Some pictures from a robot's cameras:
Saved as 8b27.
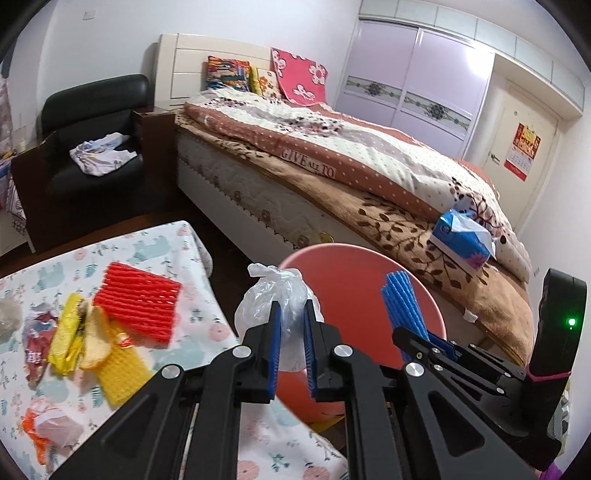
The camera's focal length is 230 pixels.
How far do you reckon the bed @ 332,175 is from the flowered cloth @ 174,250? Close to 42.7 cm.
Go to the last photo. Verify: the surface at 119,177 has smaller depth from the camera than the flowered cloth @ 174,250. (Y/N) N.
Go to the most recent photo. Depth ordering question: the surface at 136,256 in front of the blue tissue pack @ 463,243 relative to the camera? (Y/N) Y.
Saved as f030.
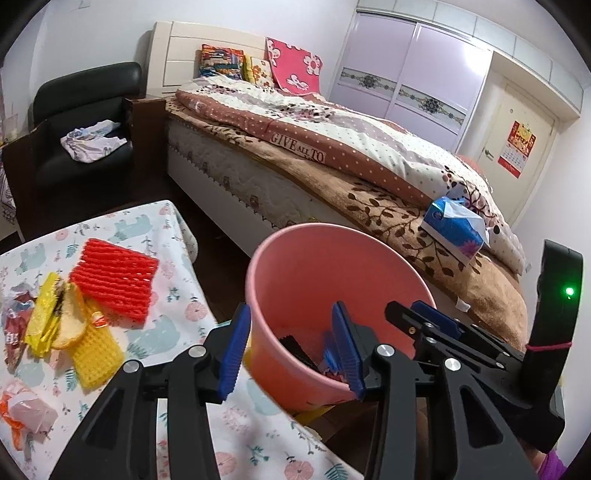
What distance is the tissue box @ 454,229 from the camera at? I'd say 37.4 cm.
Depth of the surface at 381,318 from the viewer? Maybe 31.8 cm.
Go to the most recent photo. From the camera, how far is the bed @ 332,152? The bed @ 332,152 sits about 53.4 cm away.
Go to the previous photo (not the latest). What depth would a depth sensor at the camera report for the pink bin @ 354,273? Close to 33.7 cm.
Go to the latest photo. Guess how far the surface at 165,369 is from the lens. About 6.6 cm from the camera.
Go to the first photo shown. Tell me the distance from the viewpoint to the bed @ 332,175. Approximately 57.4 cm.
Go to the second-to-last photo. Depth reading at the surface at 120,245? 26.0 cm or so.
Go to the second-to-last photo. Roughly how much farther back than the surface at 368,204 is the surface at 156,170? Something like 47.8 cm.
